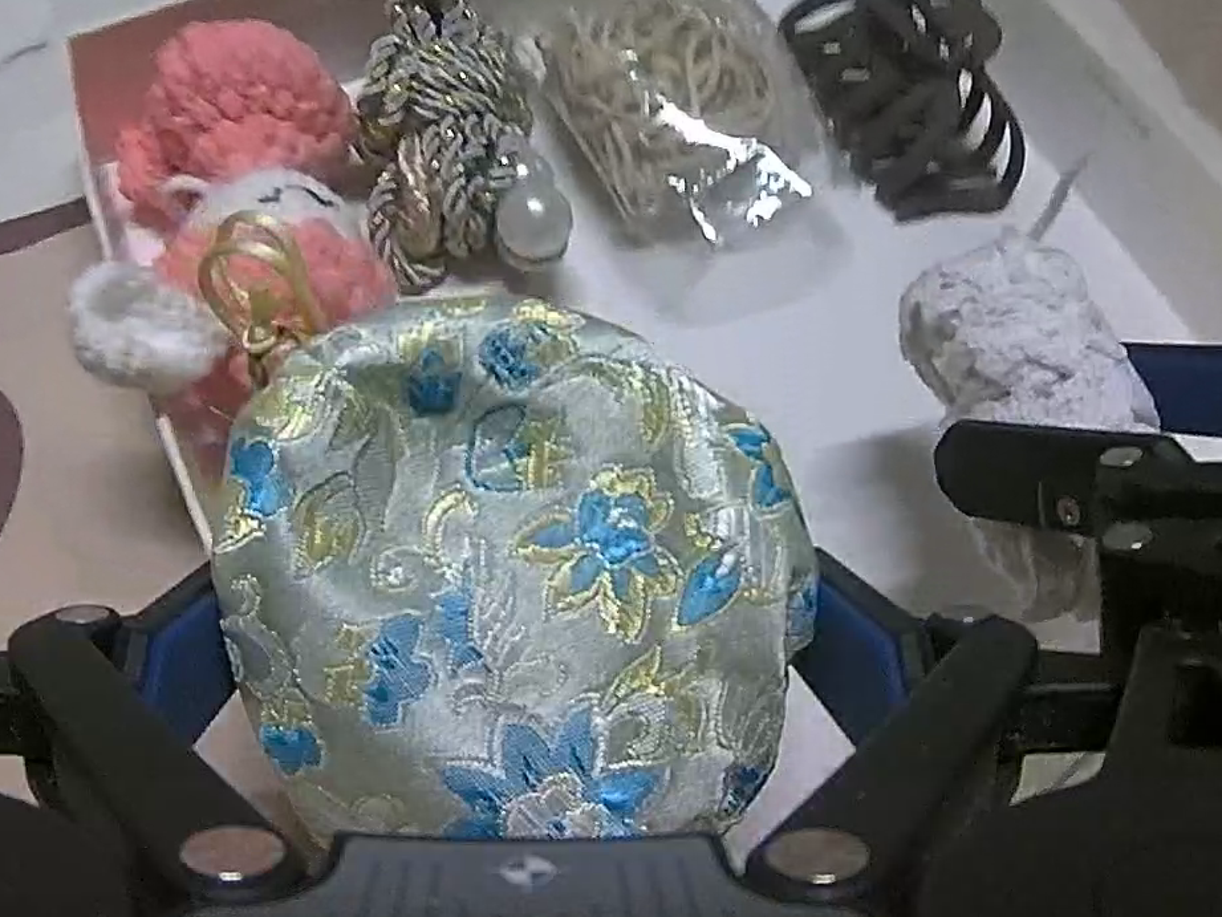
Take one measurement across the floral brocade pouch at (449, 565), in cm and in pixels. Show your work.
True size: about 7.7 cm
Edge pixels: (214, 565), (815, 565)
Apparent size = 815 - 214 = 601 px
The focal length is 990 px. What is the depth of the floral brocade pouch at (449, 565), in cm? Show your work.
Depth = focal length * true size / apparent size = 990 * 7.7 / 601 = 12.7 cm
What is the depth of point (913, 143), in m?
0.287
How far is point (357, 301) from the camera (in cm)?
20.9
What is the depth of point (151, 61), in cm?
24.9
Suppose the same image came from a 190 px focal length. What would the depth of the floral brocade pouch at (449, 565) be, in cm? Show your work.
Depth = focal length * true size / apparent size = 190 * 7.7 / 601 = 2.4 cm
